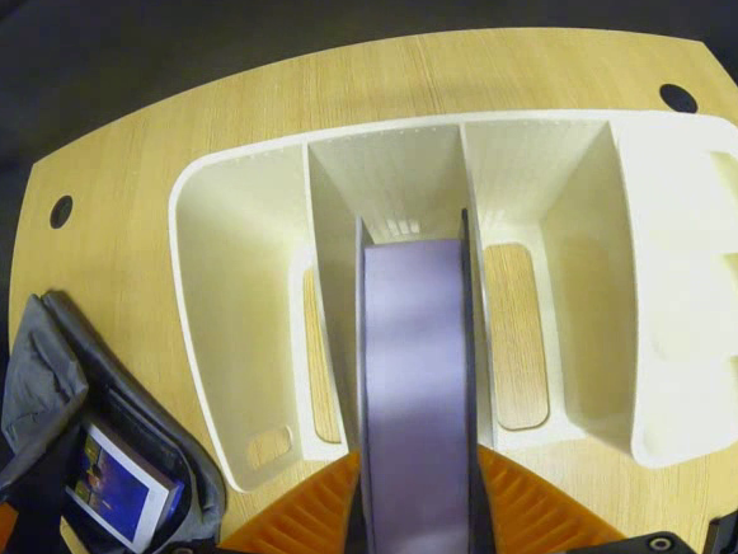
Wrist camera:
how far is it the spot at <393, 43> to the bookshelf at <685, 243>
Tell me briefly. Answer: That's roughly 41.9 centimetres.
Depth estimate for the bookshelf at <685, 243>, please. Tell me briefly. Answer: Somewhere near 16.5 centimetres.
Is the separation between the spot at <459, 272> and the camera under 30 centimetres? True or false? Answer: true
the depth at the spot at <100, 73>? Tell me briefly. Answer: Roughly 34.6 centimetres.
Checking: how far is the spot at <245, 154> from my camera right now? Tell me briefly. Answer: 20.1 centimetres.
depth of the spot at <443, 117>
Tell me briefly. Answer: Somewhere near 18.3 centimetres.
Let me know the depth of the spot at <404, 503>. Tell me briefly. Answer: 10.1 centimetres from the camera.
